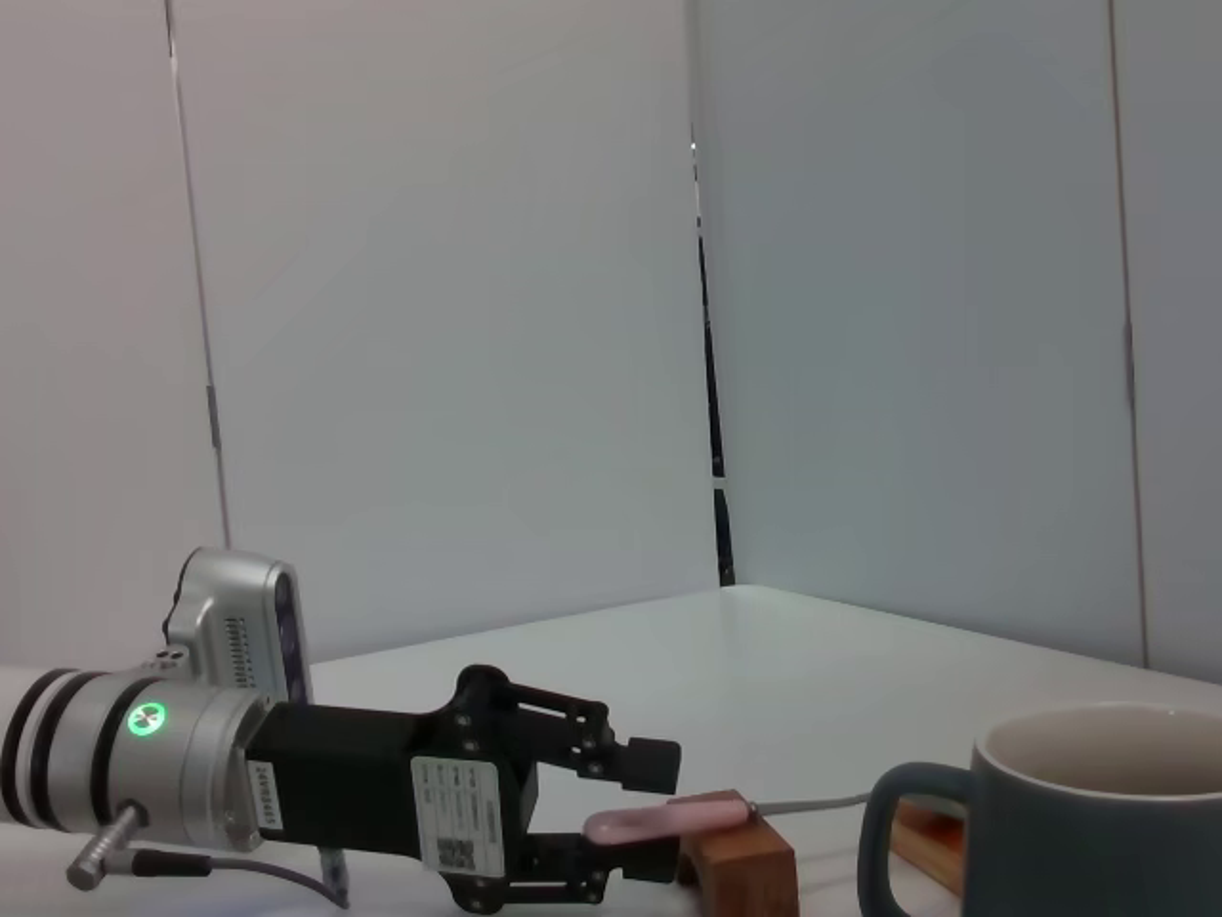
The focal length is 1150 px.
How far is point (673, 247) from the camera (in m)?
1.00
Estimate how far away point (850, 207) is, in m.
0.86
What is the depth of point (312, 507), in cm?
86.1
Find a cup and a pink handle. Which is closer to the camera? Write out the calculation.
Cup: pixel (1093, 803), depth: about 26.4 cm
Pink handle: pixel (631, 826), depth: about 40.6 cm
Compare the depths: 26.4 < 40.6
Answer: cup
